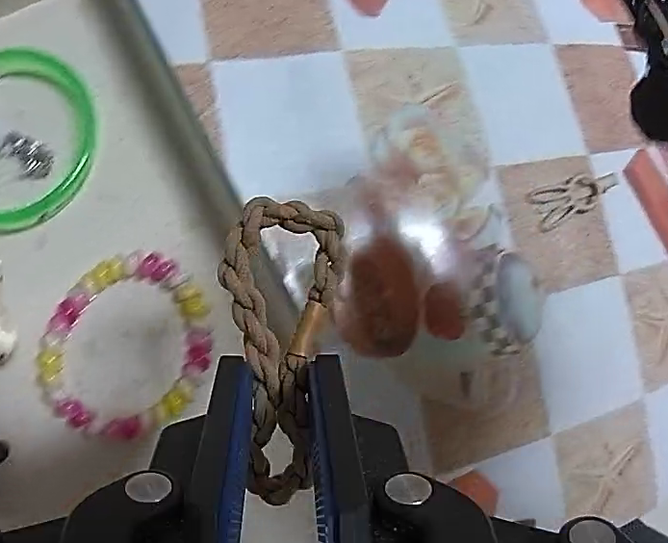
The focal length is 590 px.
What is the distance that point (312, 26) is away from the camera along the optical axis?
0.27 meters

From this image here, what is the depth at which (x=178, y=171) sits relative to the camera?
0.23m

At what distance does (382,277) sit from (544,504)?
0.14 m

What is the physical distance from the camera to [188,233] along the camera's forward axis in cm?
23.2

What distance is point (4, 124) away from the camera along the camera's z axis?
21.5 centimetres

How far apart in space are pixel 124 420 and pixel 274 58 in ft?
0.56

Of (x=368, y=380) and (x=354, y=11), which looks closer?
(x=368, y=380)

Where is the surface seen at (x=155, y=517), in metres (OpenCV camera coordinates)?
(-0.024, 0.034, 0.074)

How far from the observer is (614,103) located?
0.31 metres

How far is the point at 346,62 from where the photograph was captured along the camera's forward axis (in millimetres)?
269

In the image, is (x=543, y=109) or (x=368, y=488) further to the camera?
(x=543, y=109)

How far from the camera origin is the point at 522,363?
0.27 meters

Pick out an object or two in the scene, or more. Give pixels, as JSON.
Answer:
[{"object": "tan braided rope bracelet", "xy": [280, 276]}, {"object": "green bangle", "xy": [11, 139]}, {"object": "pink-and-yellow bead bracelet", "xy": [126, 346]}]

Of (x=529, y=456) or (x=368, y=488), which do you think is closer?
(x=368, y=488)

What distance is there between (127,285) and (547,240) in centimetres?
19.7

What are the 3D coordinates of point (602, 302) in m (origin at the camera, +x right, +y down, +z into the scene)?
(0.139, 0.018, 0.285)

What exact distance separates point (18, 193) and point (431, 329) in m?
0.18

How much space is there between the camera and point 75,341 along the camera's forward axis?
0.696ft
